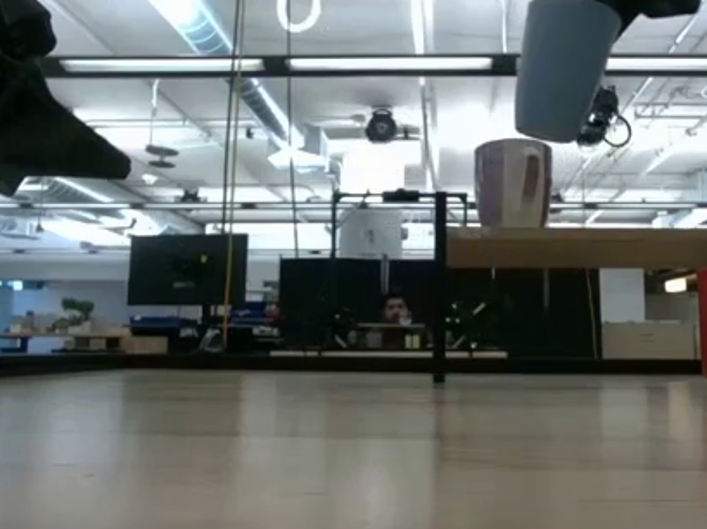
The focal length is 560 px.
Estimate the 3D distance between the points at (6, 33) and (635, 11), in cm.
47.4
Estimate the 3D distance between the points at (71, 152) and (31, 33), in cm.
9.9
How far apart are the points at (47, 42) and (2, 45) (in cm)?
3.8
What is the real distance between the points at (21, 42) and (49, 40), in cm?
2.4
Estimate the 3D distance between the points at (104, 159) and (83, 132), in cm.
2.1
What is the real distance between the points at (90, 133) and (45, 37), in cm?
9.5
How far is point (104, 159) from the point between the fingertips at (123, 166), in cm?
1.7
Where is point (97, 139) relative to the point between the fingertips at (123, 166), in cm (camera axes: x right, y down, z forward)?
-0.7, -1.5, -1.8
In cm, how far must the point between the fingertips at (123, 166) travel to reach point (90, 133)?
2.9
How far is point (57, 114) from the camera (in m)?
0.366
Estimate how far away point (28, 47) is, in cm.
39.7
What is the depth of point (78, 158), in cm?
37.1
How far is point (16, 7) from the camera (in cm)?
36.5
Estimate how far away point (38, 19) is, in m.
0.384
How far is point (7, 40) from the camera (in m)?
0.376
